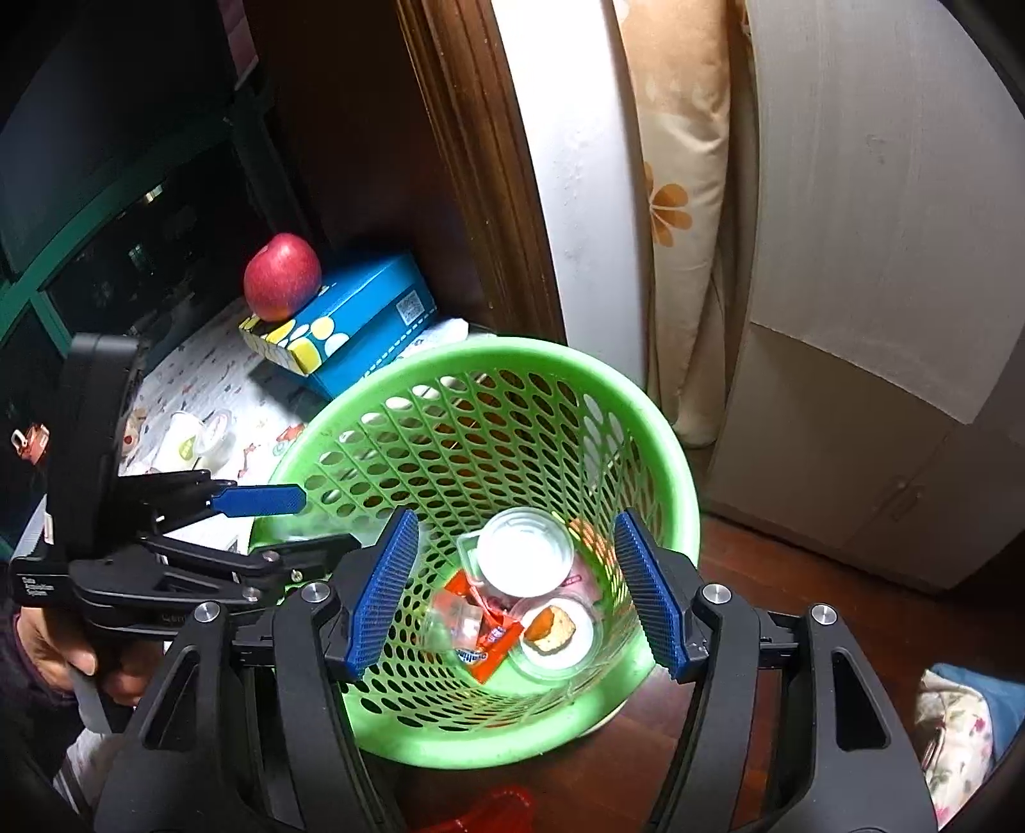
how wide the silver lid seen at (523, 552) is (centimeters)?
roughly 9.3 centimeters
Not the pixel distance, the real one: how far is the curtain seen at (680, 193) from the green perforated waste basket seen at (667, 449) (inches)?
roughly 16.6 inches
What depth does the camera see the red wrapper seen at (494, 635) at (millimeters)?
roughly 330 millimeters
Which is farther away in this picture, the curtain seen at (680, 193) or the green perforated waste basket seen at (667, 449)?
the curtain
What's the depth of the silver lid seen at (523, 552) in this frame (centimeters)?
roughly 37.8 centimeters
